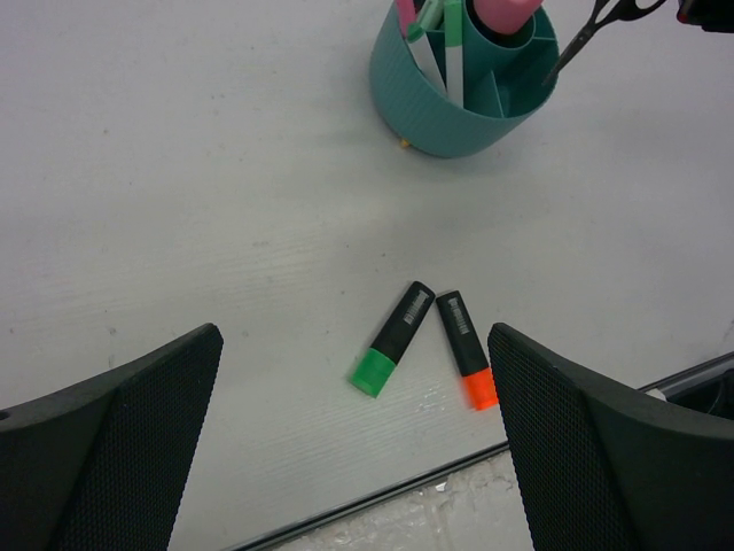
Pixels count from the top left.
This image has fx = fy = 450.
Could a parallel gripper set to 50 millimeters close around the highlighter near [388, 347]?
yes

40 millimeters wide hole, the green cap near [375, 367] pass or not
yes

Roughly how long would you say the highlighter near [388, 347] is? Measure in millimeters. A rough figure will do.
roughly 105 millimeters

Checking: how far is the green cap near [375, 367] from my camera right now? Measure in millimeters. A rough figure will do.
roughly 359 millimeters

